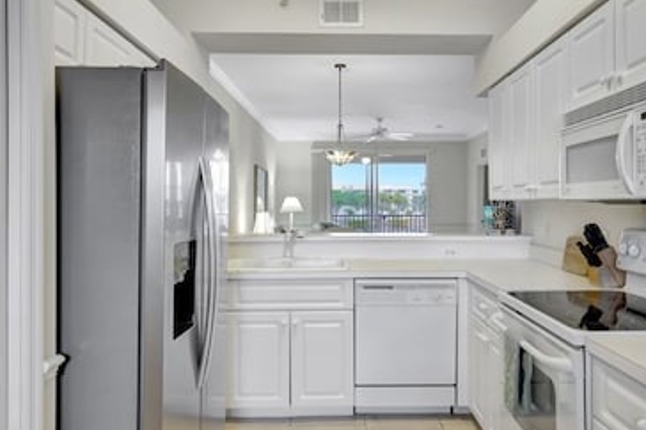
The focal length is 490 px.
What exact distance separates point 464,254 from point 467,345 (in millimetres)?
826

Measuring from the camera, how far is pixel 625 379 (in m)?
1.29

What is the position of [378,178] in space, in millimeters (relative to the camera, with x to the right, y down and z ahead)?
(1155, -738, 9841)

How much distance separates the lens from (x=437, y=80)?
18.3 ft

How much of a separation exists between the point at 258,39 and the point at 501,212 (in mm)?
2598

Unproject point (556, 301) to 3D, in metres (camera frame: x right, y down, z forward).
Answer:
(0.97, 0.36, 1.98)

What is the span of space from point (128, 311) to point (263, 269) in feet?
5.57

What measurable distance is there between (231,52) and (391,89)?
9.75 feet

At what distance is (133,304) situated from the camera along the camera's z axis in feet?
4.92

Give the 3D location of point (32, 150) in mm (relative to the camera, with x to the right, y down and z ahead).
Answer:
(-704, -159, 1248)

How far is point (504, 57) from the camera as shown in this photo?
290 cm

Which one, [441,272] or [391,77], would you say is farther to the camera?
[391,77]

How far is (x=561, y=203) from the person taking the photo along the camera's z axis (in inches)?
124

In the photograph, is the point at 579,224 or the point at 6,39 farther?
the point at 579,224

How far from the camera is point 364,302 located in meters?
3.03

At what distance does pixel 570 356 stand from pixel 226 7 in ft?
9.09

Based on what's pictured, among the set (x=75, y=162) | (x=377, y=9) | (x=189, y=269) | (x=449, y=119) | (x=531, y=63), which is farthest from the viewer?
(x=449, y=119)

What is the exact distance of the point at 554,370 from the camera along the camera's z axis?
1603 mm

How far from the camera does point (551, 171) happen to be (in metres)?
2.42

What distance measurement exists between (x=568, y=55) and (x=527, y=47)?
0.40 meters

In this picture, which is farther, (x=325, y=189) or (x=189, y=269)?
(x=325, y=189)

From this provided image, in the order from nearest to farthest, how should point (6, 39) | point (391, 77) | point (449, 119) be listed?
point (6, 39)
point (391, 77)
point (449, 119)

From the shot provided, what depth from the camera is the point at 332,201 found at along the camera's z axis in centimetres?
993
